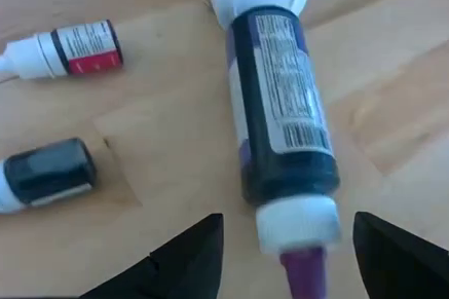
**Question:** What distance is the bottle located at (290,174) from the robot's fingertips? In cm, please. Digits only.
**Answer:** 2

